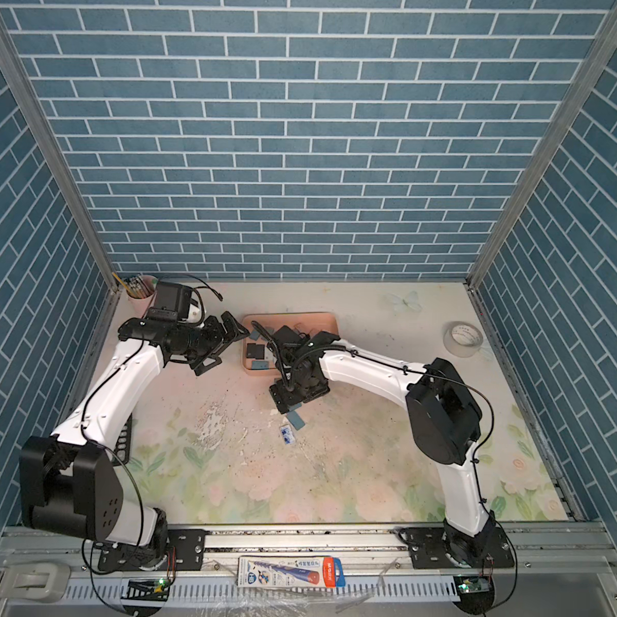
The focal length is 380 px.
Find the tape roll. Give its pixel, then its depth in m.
(462, 339), 1.101 m
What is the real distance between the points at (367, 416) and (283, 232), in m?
0.570
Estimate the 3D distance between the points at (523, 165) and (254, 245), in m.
0.749
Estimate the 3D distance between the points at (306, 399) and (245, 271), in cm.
56.4
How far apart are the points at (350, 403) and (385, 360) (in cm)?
39.1
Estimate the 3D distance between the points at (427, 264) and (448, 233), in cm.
12.6
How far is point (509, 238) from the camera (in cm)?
110.0
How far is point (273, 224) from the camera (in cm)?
110.3
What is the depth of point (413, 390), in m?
0.531
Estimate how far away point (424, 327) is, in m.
1.129
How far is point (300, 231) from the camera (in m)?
1.122
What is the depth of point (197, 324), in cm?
72.2
